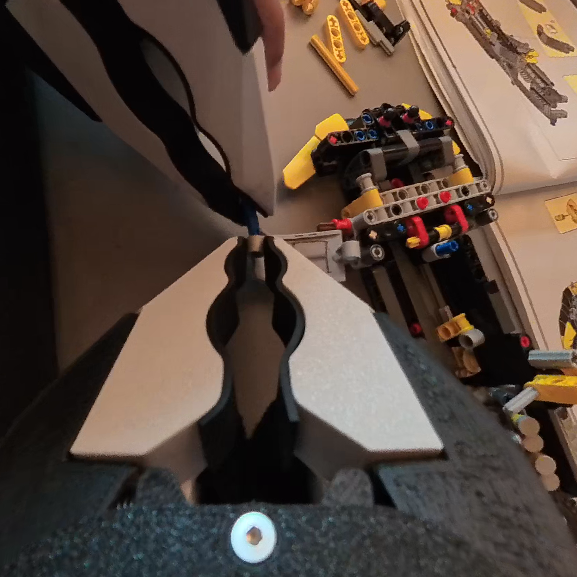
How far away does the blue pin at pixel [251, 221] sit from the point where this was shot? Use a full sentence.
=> The depth of the blue pin at pixel [251, 221] is 0.146 m.
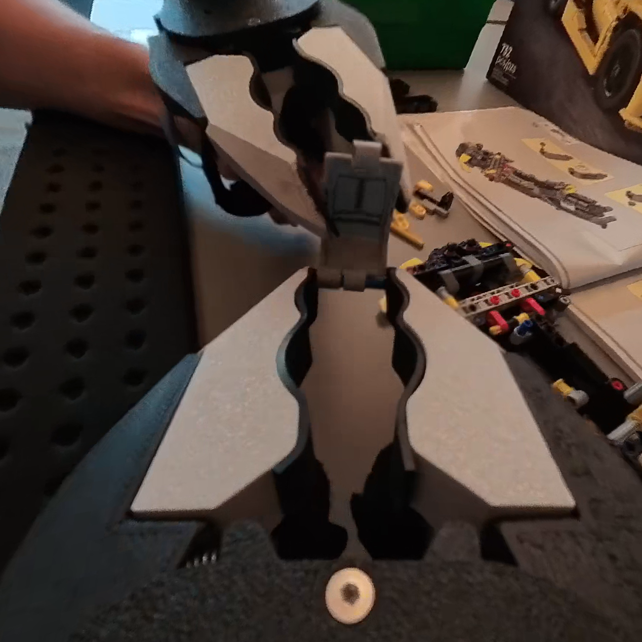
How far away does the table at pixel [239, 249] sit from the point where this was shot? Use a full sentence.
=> The depth of the table at pixel [239, 249] is 0.279 m.
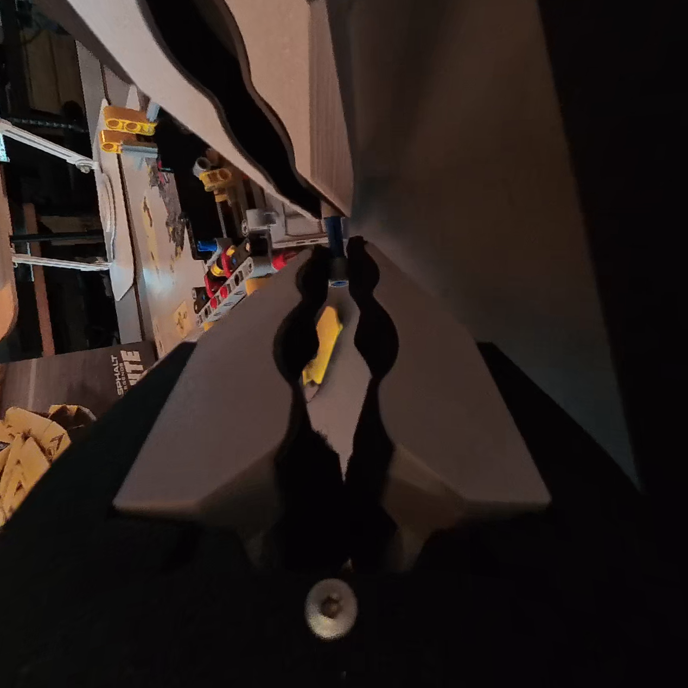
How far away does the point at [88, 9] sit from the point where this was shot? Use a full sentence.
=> The depth of the point at [88, 9] is 0.099 m.
